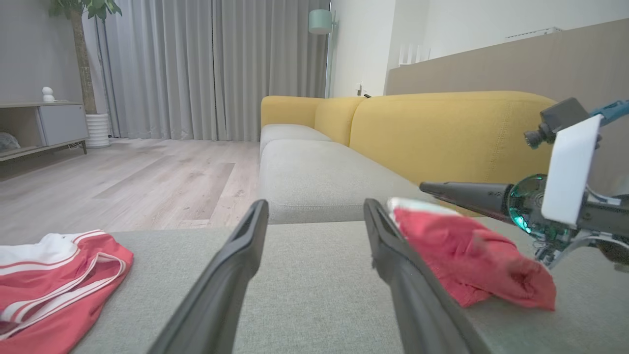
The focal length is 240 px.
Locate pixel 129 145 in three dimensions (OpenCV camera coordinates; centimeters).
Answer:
(-223.1, -52.6, 281.7)

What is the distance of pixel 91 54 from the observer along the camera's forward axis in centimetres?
277.0

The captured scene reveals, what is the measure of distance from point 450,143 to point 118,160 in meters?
2.67

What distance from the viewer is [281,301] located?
264 mm

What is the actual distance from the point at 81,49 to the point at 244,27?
1862 mm

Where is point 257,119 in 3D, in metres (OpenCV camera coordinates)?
(-0.876, -1.044, 3.610)

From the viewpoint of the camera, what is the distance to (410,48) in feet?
5.78

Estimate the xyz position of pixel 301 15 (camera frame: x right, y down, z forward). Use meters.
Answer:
(-0.189, -2.445, 3.313)

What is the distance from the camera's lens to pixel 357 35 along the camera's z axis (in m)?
2.41

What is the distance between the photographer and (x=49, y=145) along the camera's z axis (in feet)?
6.06

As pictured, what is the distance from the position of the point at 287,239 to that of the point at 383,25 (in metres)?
2.11

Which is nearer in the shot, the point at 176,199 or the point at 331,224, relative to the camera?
the point at 331,224

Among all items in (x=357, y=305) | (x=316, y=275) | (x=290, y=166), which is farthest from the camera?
(x=290, y=166)

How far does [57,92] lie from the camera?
7.474ft

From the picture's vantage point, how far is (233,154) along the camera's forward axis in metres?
2.76

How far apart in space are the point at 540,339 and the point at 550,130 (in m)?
0.21

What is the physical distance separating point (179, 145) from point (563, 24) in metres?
3.44

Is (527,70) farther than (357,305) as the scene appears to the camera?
Yes

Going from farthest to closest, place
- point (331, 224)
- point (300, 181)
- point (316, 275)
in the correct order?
point (300, 181)
point (331, 224)
point (316, 275)

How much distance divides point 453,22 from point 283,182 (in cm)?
164.6

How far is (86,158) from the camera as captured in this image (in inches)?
85.57

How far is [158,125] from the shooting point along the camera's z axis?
10.939 ft

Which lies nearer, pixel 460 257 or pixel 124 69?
pixel 460 257
